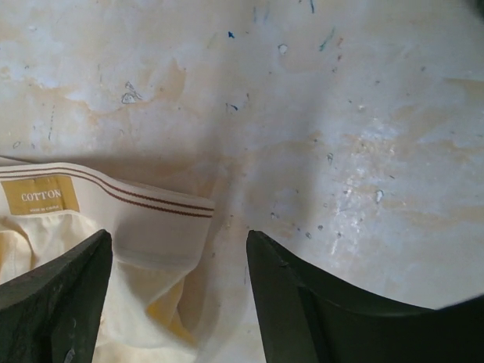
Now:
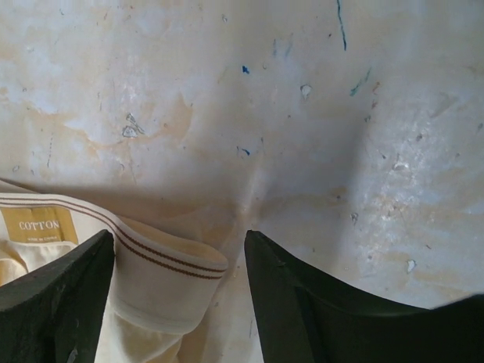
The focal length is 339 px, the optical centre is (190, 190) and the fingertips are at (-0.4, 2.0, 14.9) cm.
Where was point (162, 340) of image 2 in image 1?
[166, 277]
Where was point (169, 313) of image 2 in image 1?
[169, 252]
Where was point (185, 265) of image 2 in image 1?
[180, 206]
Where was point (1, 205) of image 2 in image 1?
[2, 179]
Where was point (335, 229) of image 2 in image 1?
[315, 170]
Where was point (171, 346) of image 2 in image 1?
[175, 283]
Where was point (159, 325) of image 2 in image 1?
[161, 264]
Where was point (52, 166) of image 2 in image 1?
[54, 138]
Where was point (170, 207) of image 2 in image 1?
[167, 166]
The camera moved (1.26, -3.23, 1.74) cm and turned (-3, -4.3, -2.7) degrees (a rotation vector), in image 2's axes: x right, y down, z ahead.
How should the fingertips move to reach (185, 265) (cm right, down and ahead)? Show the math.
Match in image 1: (180, 206)
Lens distortion: small
Without the rotation = (180, 206) rotated by (3, 4.3, 2.7) degrees = (205, 188)
Shift in y = 188 - 265 = -77 px
Pixels from centre = 188 - 190 = -2 px
Depth = (focal length * move down - pixels from centre * move ahead) / shift = (339 * (-3.23) - (-2) * 1.74) / (-77) = (-1094.97 - (-3.48)) / (-77) = -1091.49 / (-77) = 14.2 cm
Right of the camera = (x - centre x) * depth / focal length = (185 - 190) * 14.2 / 339 = -0.2 cm
Down from the camera = (y - centre y) * depth / focal length = (265 - 190) * 14.2 / 339 = 3.1 cm
Offset = (right, down, depth) - fingertips = (-0.2, 3.1, 14.2) - (-0.4, 2.0, 14.9) = (0.2, 1.1, -0.7) cm
Would closing now pinch that exact spot? yes
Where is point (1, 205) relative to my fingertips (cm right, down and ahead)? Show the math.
Match in image 1: (2, 179)
Lens distortion: small
Without the rotation = (2, 179) rotated by (3, 4.3, 2.7) degrees = (34, 154)
Shift in y = 154 - 205 = -51 px
Pixels from centre = 154 - 190 = -36 px
Depth = (focal length * move down - pixels from centre * move ahead) / shift = (339 * (-3.23) - (-36) * 1.74) / (-51) = (-1094.97 - (-62.64)) / (-51) = -1032.33 / (-51) = 20.2 cm
Right of the camera = (x - centre x) * depth / focal length = (1 - 190) * 20.2 / 339 = -11.3 cm
Down from the camera = (y - centre y) * depth / focal length = (205 - 190) * 20.2 / 339 = 0.9 cm
Offset = (right, down, depth) - fingertips = (-11.3, 0.9, 20.2) - (-0.4, 2.0, 14.9) = (-10.9, -1.1, 5.3) cm
Would closing now pinch that exact spot? no
